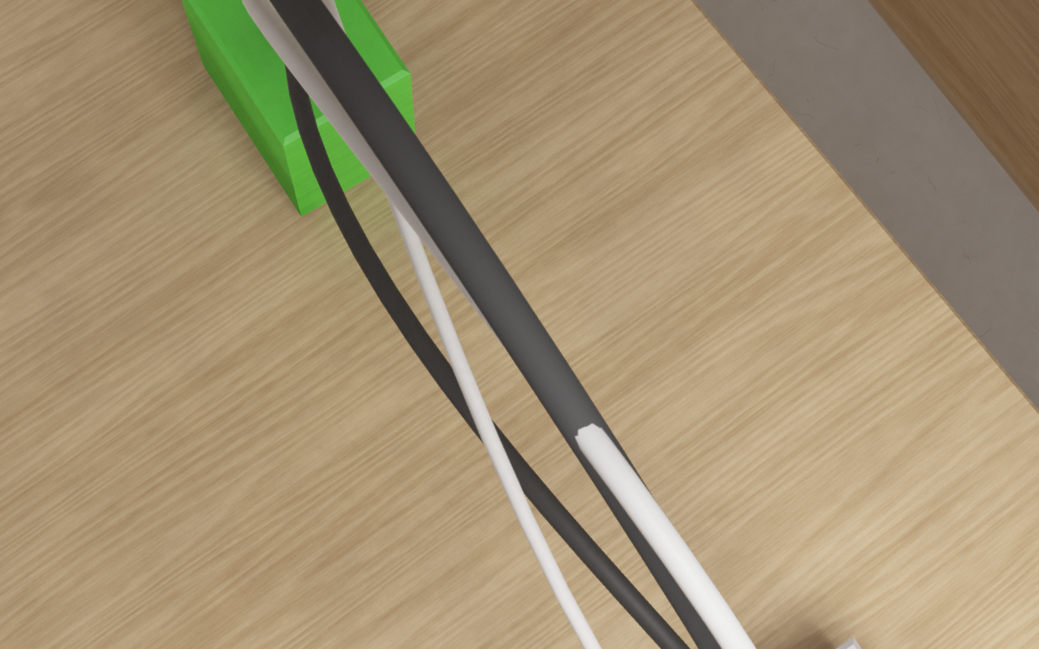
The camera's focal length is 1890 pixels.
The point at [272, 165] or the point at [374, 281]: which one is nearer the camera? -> the point at [374, 281]
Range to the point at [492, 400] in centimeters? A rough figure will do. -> 70 centimeters
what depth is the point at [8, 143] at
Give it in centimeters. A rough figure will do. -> 73 centimeters
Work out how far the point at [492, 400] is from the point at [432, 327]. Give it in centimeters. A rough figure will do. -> 4 centimeters
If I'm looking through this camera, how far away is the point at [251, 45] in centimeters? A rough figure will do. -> 66 centimeters
